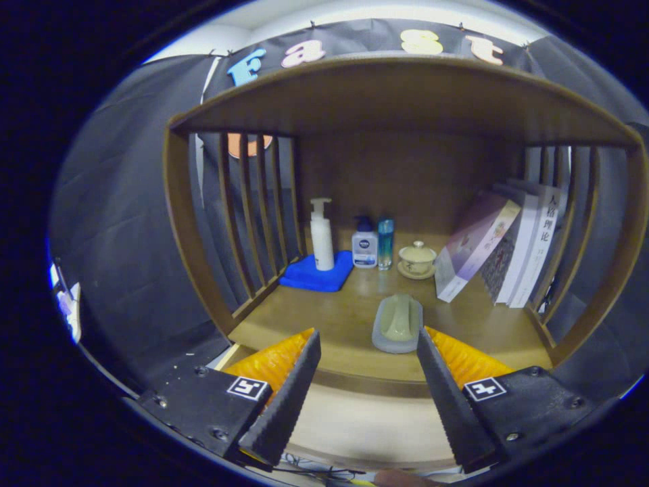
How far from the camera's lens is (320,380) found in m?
0.34

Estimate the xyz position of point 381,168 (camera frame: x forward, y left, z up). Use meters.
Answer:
(0.438, -0.118, 0.190)

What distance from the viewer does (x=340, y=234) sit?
1.801ft

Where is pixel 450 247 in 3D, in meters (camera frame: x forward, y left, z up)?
(0.414, -0.270, -0.010)

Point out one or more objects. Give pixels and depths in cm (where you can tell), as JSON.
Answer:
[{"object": "wooden cabinet", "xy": [405, 101], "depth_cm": 19.8}, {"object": "saucer", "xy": [418, 276], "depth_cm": 43.1}, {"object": "opened drawer", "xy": [365, 426]}, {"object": "small white bottle", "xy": [365, 247], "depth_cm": 49.3}, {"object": "white pump bottle", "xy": [321, 233], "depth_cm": 47.3}, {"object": "folded blue cloth", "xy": [318, 274], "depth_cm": 46.7}]

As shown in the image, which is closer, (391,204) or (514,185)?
(514,185)

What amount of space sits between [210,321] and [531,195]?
155.5 cm

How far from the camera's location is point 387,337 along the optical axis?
0.27 metres

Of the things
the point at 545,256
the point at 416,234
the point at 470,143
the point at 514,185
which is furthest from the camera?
the point at 416,234

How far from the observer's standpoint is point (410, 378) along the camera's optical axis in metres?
0.21

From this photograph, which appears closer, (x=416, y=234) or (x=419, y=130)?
(x=419, y=130)

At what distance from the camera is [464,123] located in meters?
0.24

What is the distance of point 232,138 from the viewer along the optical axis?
0.85 m

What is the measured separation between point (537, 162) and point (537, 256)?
0.22 m

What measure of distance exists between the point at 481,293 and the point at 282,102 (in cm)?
50.9

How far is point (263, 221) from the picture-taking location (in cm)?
42.6

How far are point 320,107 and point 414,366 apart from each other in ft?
1.39

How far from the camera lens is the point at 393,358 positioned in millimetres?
252
